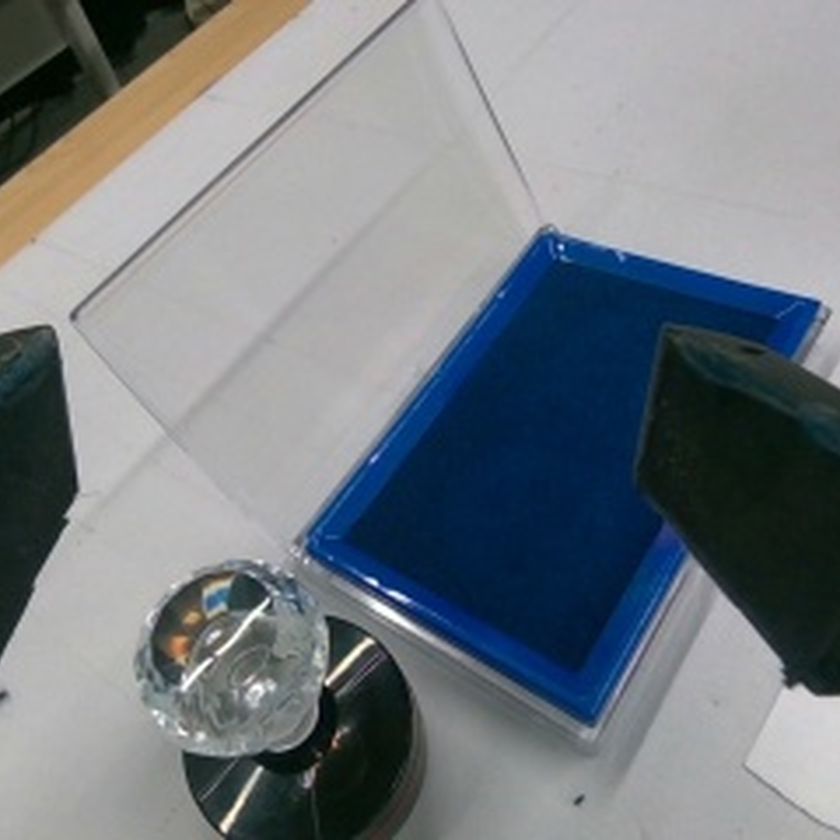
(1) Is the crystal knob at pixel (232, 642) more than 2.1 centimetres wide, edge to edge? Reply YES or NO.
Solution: YES
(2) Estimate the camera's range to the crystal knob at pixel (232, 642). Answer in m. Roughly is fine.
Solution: around 0.13 metres
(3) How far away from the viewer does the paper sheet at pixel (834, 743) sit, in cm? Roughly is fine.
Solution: around 16 centimetres
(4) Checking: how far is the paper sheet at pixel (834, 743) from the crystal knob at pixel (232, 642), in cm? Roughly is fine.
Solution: around 13 centimetres
